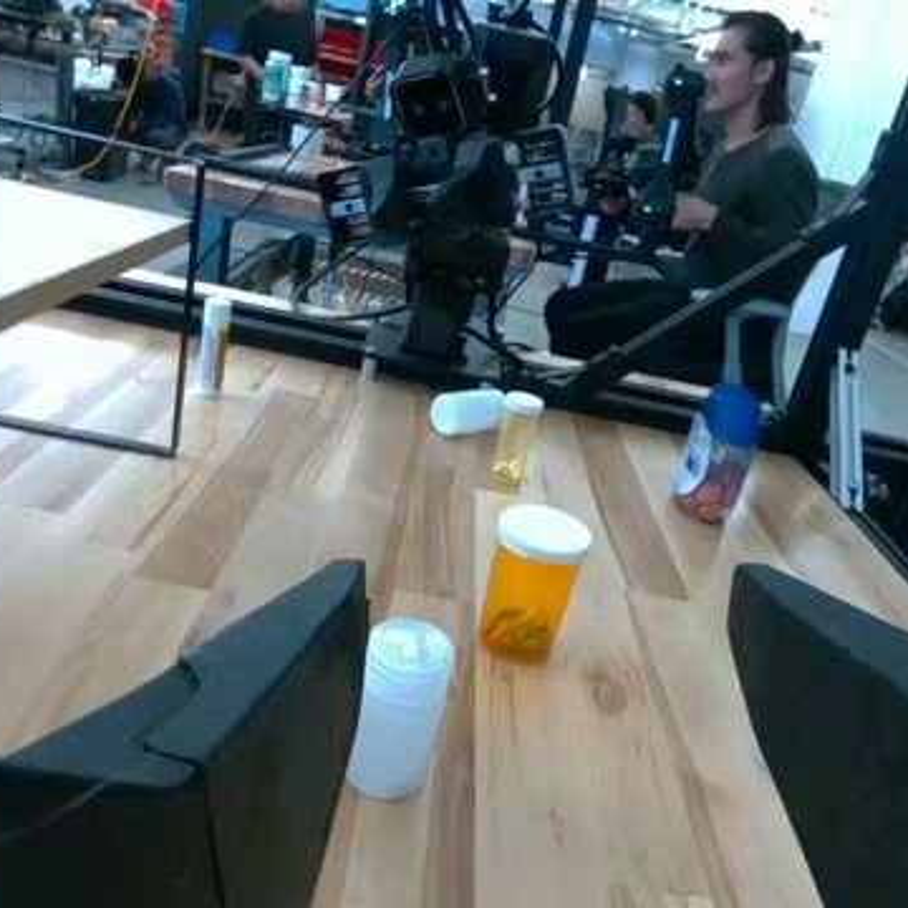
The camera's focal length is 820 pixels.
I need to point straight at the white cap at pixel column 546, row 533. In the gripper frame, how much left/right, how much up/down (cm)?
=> 1.4 cm to the right, then 10.8 cm down
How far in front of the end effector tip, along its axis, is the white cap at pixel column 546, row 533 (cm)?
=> 25.5 cm
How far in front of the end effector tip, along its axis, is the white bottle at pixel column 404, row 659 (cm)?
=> 15.2 cm
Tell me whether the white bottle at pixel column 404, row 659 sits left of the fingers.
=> yes
